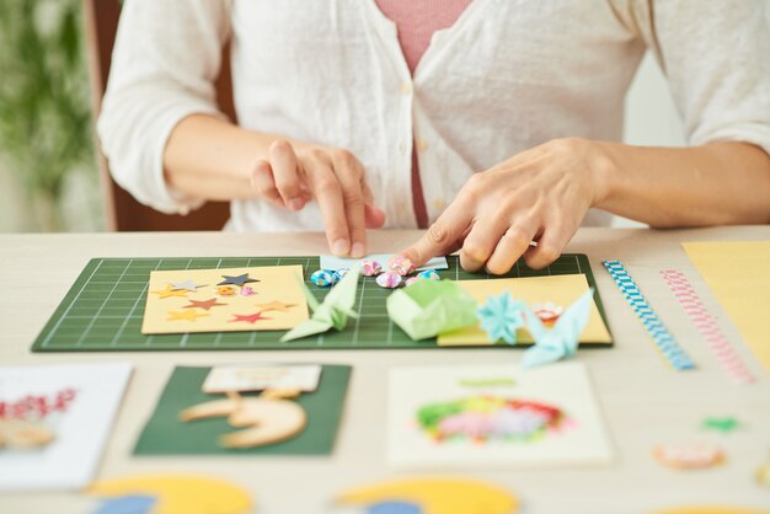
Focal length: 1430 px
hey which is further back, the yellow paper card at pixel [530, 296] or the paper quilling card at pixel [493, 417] yellow paper card
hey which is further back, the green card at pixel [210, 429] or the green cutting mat green cutting mat
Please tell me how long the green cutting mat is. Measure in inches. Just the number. 17.5
